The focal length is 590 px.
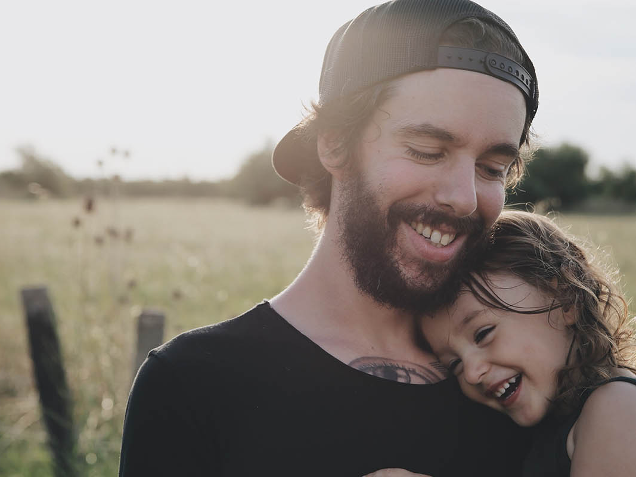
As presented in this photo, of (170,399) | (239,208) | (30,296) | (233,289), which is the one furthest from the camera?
(239,208)

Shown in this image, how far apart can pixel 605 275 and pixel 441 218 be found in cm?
87

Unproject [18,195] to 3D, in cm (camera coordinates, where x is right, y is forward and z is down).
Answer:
(-1825, 3574, -259)

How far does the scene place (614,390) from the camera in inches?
66.2

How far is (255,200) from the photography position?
5218cm

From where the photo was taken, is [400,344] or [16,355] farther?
[16,355]

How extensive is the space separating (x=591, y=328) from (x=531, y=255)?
11.8 inches

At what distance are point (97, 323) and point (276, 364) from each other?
2.68 metres

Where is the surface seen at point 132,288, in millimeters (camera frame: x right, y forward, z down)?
(-1043, 3311, 280)

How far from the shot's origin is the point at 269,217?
29.5m

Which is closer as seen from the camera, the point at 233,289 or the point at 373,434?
the point at 373,434

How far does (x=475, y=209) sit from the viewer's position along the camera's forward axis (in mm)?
1811

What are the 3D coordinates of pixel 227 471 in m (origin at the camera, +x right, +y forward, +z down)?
(-0.22, 1.42, 0.56)

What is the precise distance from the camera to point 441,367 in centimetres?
192

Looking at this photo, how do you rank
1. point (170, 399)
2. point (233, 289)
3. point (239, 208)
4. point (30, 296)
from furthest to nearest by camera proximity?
point (239, 208) > point (233, 289) > point (30, 296) > point (170, 399)

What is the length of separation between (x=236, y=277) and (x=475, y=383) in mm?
7219

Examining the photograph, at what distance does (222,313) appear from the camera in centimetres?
628

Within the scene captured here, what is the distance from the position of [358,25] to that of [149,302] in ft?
22.2

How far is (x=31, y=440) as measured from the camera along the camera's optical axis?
4329 mm

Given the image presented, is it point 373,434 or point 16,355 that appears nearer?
point 373,434

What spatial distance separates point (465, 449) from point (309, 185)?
1.12 m

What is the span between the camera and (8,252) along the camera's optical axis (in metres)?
11.4

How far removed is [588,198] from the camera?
54411mm
